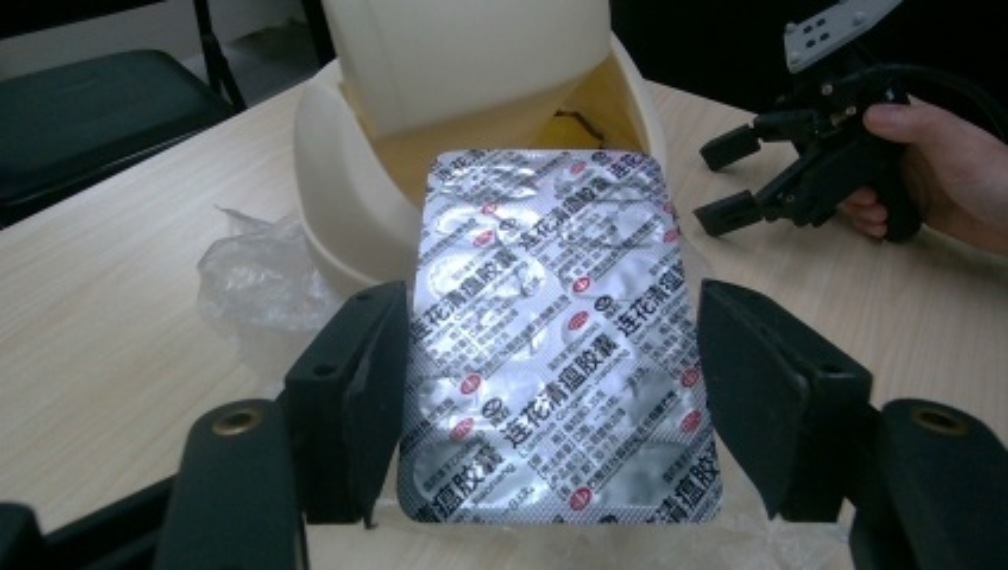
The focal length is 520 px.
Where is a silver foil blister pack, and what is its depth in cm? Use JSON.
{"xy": [557, 431], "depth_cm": 8.8}
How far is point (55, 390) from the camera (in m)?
0.281
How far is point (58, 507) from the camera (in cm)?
24.0
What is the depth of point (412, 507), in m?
0.085
